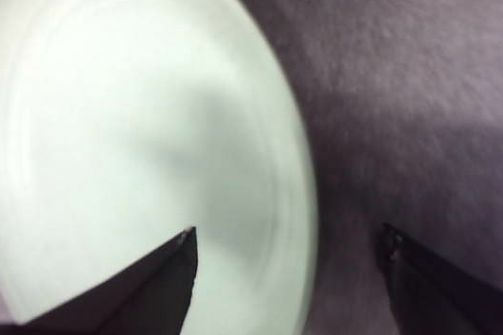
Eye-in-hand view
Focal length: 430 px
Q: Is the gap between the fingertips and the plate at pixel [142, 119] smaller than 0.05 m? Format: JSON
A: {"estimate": false}
